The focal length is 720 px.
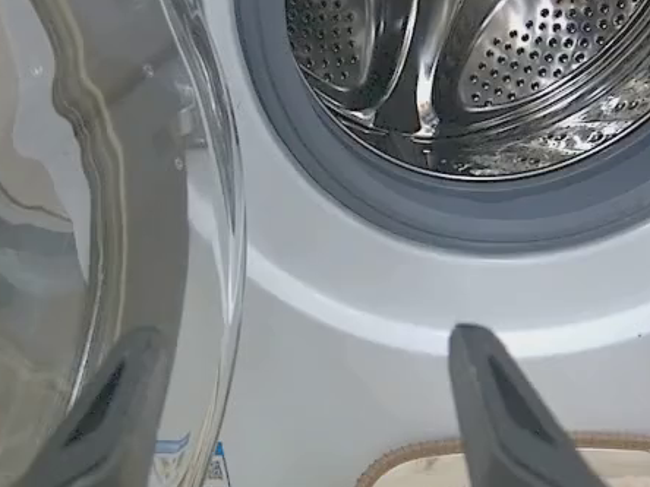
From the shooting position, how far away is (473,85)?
837 millimetres

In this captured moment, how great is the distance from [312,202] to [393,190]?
55mm

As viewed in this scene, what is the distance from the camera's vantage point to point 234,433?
0.591 m

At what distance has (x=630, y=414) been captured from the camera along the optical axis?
0.557 metres

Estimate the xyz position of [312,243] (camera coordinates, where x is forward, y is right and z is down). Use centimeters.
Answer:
(50.9, -0.9, 0.1)

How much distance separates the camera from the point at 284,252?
1.678 ft

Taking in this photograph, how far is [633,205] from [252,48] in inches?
10.54

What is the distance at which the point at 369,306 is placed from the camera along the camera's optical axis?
532mm

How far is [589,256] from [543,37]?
0.383 meters

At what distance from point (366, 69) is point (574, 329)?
421mm

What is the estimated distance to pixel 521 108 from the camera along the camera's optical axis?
0.831 meters

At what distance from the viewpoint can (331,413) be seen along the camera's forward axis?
22.52 inches

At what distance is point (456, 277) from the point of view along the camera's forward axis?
51.6 cm

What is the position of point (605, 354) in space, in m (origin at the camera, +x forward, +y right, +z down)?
(0.526, 0.207, 0.083)

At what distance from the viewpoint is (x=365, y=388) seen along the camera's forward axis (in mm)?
555

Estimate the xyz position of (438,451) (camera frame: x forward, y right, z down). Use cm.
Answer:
(56.5, 9.1, 16.8)
